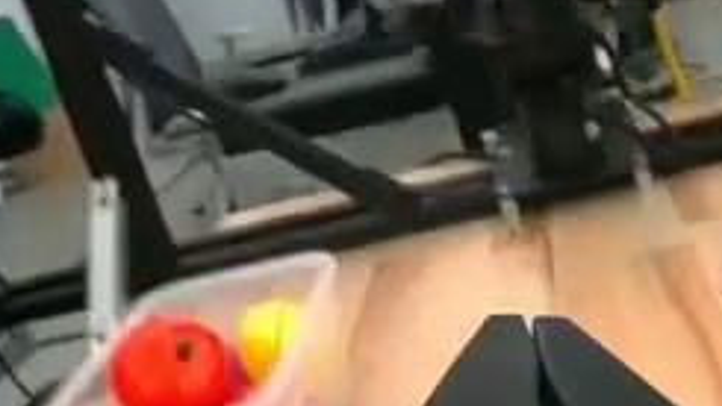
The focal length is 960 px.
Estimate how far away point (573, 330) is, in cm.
10.3
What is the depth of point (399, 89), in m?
1.189
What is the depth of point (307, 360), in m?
0.453
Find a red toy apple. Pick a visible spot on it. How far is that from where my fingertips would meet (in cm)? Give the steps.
Where the fingertips would meet: at (546, 356), depth ≈ 10.9 cm
Red toy apple: at (175, 375), depth ≈ 46.6 cm
Forward = object depth − fingertip depth = 46.6 − 10.9 = 35.7 cm
Right of the fingertips ≈ -14.6 cm
Down from the fingertips ≈ 7.0 cm
Distance = √(forward² + right² + down²) = √(35.7² + (-14.6)² + 7.0²) = 39.2 cm
